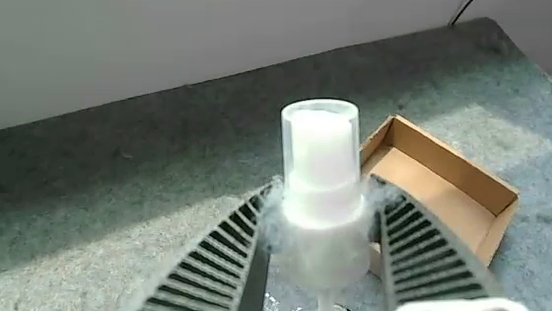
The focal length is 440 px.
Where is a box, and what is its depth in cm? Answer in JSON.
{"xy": [465, 195], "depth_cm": 48.9}
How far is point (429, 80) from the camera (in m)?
0.611
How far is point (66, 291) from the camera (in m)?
0.360
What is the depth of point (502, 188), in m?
0.460
